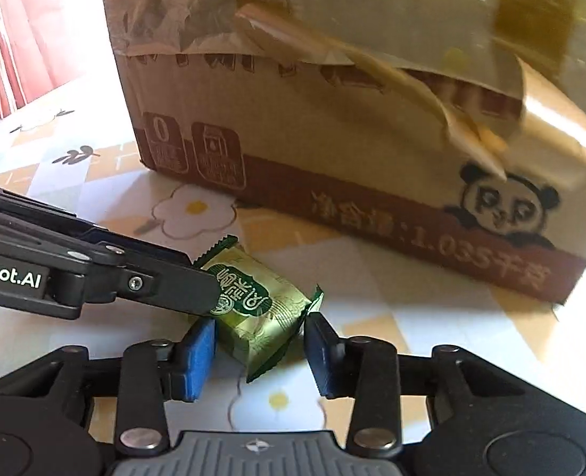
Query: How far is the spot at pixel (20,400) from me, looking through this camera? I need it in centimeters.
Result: 5.6
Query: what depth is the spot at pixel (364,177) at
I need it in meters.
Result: 0.183
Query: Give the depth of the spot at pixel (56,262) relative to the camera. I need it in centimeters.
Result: 10.1
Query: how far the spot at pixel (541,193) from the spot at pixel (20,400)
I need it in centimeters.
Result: 18.1
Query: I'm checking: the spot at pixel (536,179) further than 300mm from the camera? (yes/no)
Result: No
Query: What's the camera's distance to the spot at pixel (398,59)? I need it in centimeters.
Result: 13.6
